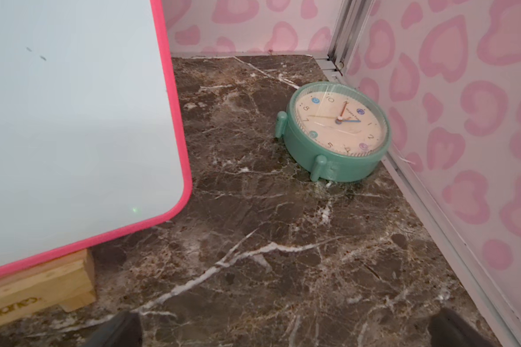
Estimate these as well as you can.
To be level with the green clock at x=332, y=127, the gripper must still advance 10 in.
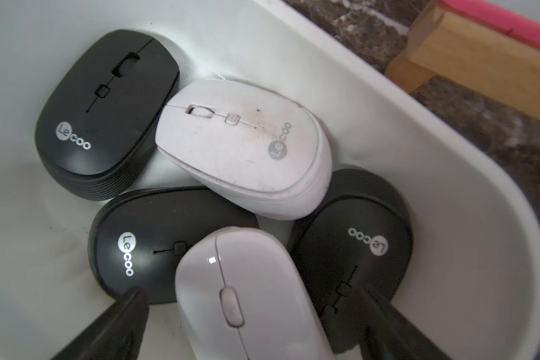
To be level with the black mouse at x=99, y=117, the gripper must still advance 2 in.
